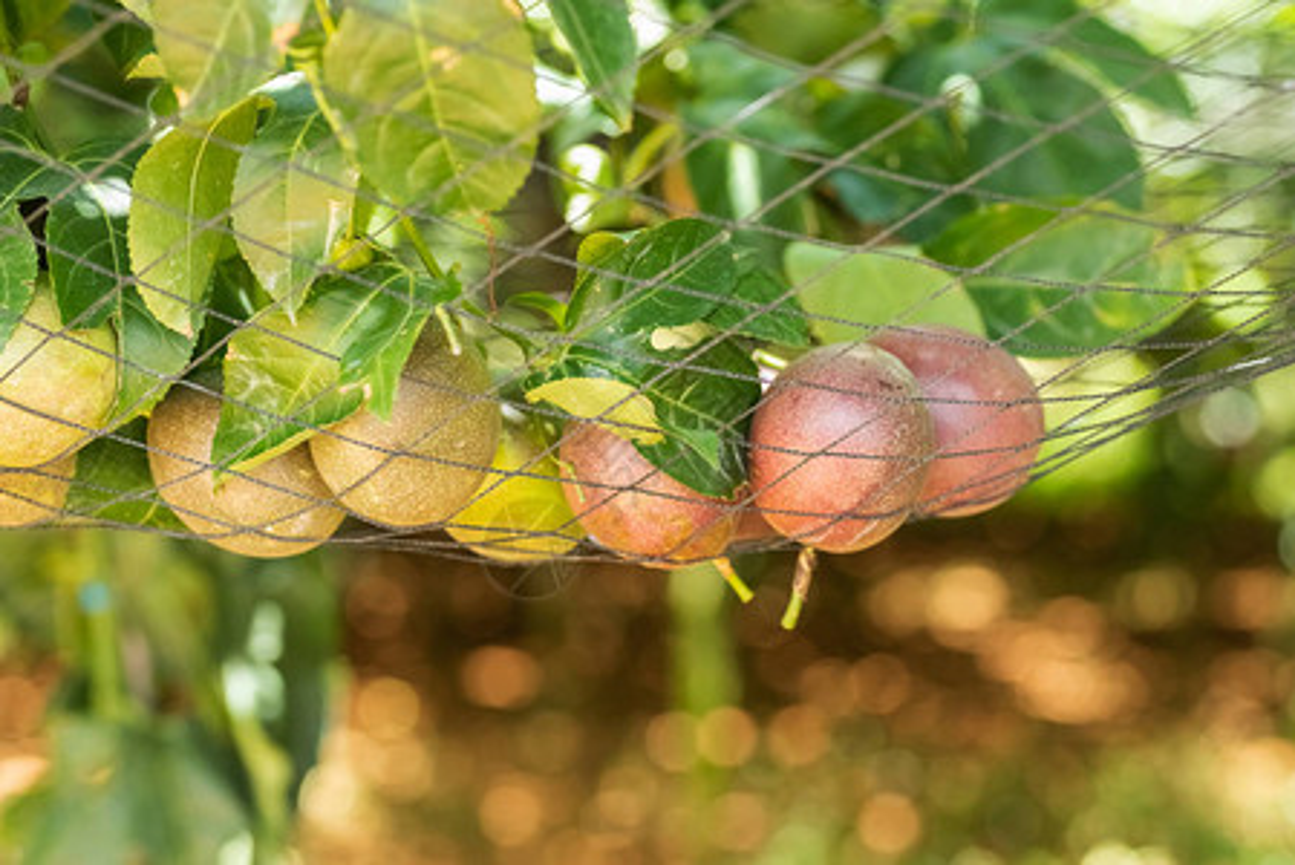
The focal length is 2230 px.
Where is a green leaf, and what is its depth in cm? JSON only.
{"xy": [1065, 278], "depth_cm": 80.4}
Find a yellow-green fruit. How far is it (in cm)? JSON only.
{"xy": [237, 497], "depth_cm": 66.1}
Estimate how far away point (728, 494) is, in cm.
66.3
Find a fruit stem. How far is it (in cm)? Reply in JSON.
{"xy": [800, 586], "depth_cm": 70.8}
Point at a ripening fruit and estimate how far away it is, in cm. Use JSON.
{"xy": [840, 448], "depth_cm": 65.7}
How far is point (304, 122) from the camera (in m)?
0.62
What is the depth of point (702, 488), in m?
0.65
